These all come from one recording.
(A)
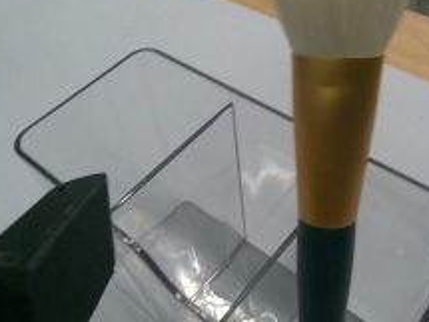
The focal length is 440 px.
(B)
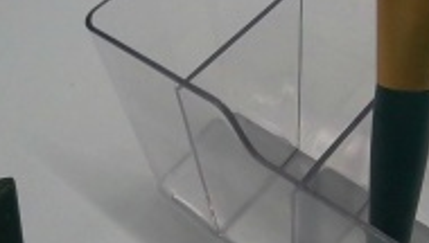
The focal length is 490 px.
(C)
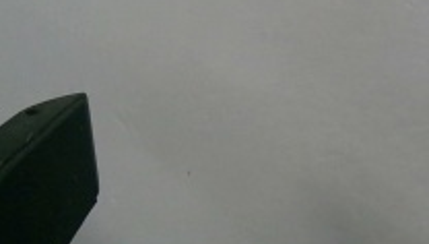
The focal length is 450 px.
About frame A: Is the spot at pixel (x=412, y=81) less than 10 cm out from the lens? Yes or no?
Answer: no
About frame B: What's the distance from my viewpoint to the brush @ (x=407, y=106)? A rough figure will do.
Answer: In camera coordinates, the brush @ (x=407, y=106) has a depth of 14 cm.
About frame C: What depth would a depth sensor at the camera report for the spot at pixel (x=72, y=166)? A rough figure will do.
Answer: Relative to the camera, the spot at pixel (x=72, y=166) sits at a depth of 9 cm.
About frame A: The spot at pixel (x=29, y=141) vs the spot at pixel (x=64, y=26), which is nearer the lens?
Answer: For the spot at pixel (x=29, y=141) versus the spot at pixel (x=64, y=26), closer to the camera is the spot at pixel (x=29, y=141).
